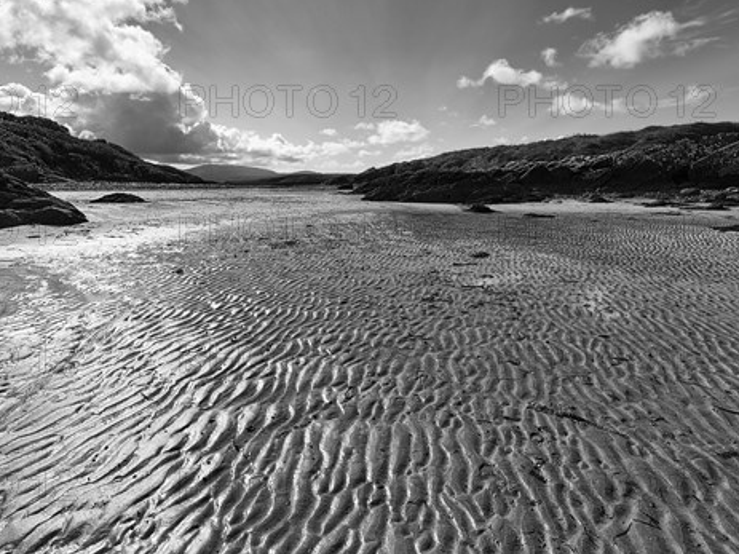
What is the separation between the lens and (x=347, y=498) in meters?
4.83

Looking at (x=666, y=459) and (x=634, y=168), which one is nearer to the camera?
(x=666, y=459)

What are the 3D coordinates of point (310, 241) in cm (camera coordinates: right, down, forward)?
(-263, -153, 2039)

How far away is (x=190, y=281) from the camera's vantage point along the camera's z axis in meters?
13.0

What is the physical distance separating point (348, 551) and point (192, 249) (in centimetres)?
1601

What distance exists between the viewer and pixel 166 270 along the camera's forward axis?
1430 centimetres

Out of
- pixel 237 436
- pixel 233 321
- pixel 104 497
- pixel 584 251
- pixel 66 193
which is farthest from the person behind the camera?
pixel 66 193

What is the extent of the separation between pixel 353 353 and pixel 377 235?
14875mm

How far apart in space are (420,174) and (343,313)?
42.4 meters

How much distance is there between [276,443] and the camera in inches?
223

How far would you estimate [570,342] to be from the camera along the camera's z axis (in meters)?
9.15

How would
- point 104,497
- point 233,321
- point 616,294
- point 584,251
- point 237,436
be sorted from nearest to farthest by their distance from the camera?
point 104,497
point 237,436
point 233,321
point 616,294
point 584,251

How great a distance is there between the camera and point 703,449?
5952 millimetres

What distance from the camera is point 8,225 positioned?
20.4 meters

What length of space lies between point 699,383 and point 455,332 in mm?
3874

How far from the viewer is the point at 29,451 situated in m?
5.24

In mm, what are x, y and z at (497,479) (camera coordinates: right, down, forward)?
(1363, 2193, 5219)

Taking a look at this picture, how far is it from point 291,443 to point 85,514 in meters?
2.24

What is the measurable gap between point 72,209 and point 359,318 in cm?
2218

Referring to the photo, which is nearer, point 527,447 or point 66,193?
point 527,447

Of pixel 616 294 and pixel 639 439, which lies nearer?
pixel 639 439

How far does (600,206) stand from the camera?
125ft

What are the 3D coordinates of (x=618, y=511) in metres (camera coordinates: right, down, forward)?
(2.43, 2.31, 4.85)
